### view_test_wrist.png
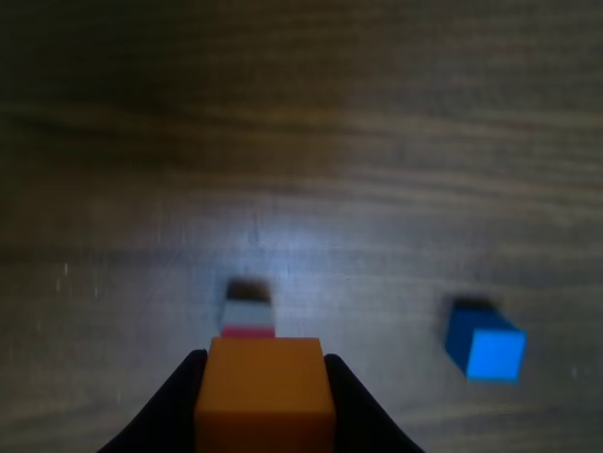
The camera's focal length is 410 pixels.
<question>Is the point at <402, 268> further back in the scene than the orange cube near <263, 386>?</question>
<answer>Yes.</answer>
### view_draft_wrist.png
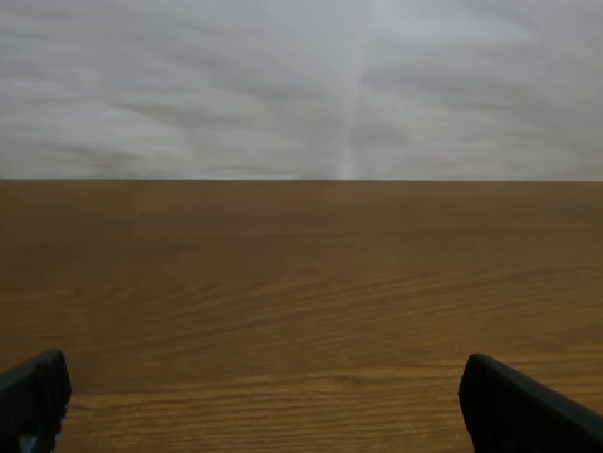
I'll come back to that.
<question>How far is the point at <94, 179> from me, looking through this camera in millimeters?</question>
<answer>About 591 mm.</answer>
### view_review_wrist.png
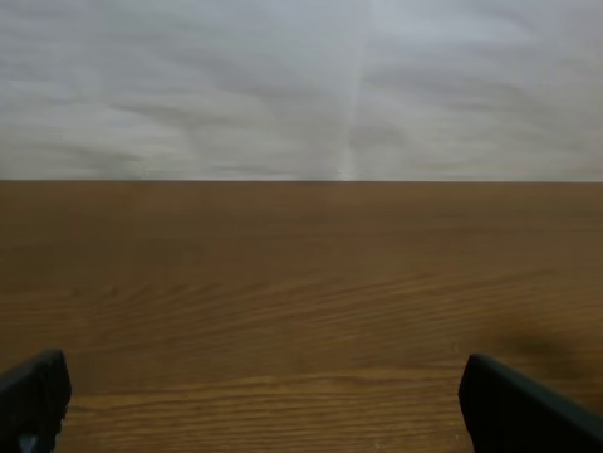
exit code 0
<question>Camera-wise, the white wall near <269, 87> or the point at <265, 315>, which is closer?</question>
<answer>The point at <265, 315>.</answer>
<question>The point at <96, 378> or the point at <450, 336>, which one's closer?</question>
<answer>The point at <96, 378>.</answer>
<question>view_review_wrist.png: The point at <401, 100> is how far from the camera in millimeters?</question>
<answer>About 654 mm.</answer>
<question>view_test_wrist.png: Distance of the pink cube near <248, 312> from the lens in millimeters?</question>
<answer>About 209 mm.</answer>
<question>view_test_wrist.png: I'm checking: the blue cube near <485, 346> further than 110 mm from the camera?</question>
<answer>Yes.</answer>
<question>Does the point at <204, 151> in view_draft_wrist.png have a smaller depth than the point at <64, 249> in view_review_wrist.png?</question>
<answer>No.</answer>
